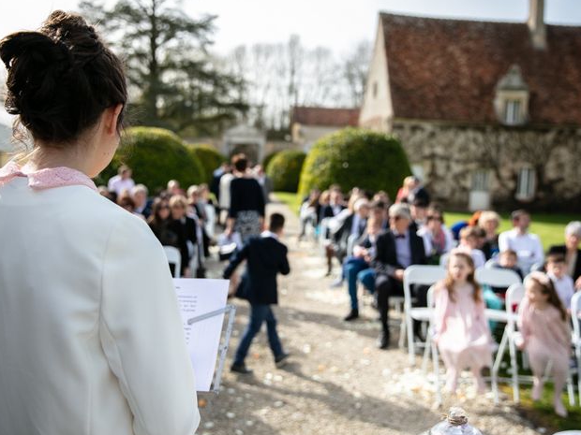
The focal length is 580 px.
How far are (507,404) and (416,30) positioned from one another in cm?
2745

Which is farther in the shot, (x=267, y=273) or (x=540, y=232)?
(x=540, y=232)

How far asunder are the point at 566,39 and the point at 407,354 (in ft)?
93.8

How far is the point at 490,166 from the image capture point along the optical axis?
28.5 m

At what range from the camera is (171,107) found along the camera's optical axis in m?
32.8

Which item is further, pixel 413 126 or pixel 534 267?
pixel 413 126

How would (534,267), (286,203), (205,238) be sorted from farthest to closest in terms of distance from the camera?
(286,203) → (205,238) → (534,267)

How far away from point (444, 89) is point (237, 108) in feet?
41.2

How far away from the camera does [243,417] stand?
5.11 m

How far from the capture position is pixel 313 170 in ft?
76.9

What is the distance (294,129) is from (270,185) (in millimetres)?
36206

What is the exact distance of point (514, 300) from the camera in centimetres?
630

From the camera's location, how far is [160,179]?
18911 mm

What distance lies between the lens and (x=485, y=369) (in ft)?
21.5

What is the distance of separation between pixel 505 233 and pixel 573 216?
21.1 meters

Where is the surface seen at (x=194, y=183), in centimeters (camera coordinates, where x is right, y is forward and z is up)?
(-333, 1996, 117)

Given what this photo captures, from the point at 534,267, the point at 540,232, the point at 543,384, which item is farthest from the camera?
the point at 540,232

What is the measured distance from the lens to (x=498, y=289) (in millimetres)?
7698

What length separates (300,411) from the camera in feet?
17.4

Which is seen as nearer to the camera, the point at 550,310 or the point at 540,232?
the point at 550,310

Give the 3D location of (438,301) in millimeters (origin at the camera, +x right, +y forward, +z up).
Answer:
(1529, 5964, -874)

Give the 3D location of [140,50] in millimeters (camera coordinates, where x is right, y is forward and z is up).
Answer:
(-8158, 31199, 9046)

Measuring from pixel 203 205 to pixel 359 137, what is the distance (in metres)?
11.8
